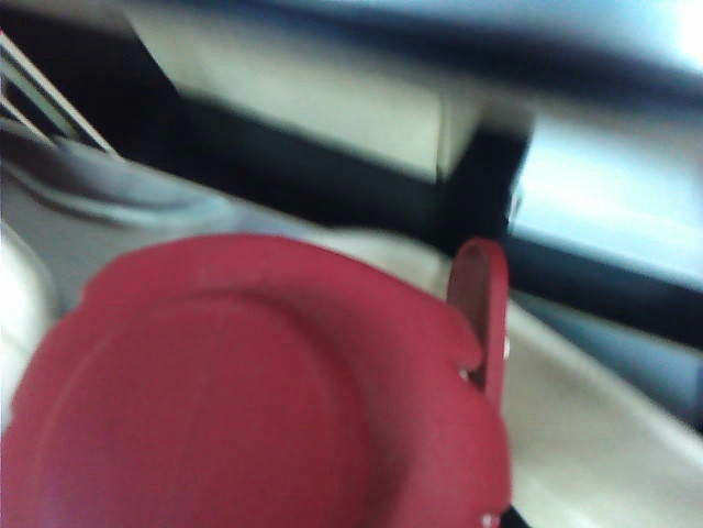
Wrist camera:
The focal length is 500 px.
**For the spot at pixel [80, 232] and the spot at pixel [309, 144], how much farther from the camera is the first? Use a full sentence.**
Depth-wise, the spot at pixel [80, 232] exceeds the spot at pixel [309, 144] by 4.3 cm.

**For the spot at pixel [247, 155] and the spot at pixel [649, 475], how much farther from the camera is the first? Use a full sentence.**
Depth-wise, the spot at pixel [247, 155] exceeds the spot at pixel [649, 475] by 3.9 cm.

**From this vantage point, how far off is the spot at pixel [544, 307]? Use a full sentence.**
The estimated depth of the spot at pixel [544, 307] from the camera is 12.1 cm.

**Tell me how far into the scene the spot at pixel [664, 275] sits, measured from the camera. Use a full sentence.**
In camera coordinates, the spot at pixel [664, 275] has a depth of 11.8 cm.

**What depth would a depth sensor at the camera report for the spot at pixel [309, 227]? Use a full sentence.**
The distance between the lens and the spot at pixel [309, 227] is 13.5 cm.

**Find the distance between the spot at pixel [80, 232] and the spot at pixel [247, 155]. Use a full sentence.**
The distance from the spot at pixel [80, 232] to the spot at pixel [247, 155] is 8.5 cm.

